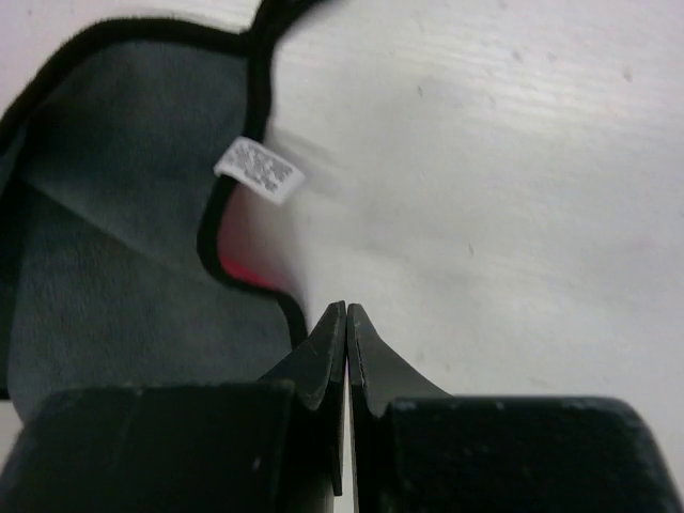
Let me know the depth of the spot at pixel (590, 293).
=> About 7.7 inches.
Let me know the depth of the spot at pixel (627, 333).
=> About 7.9 inches.
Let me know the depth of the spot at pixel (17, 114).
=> About 7.9 inches.
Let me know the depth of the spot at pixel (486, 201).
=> About 7.5 inches.
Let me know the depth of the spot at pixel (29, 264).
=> About 8.4 inches.
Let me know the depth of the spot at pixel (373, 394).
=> About 2.9 inches.
